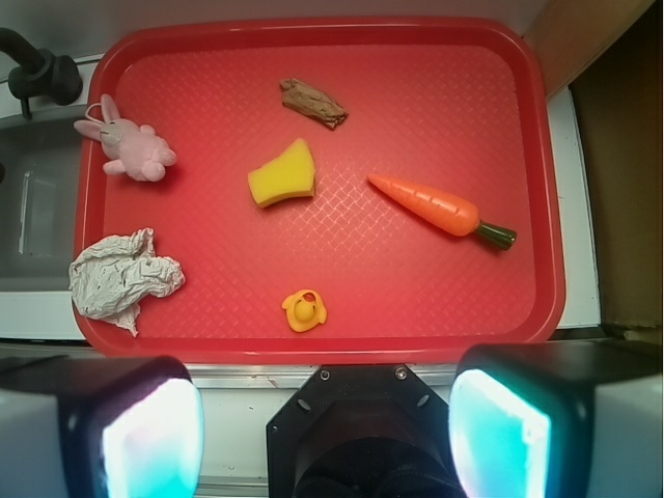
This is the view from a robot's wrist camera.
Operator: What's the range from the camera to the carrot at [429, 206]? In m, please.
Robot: Somewhere near 0.305 m.
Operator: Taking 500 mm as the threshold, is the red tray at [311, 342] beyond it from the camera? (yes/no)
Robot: No
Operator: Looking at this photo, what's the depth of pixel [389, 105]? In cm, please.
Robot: Roughly 33.7 cm from the viewpoint.
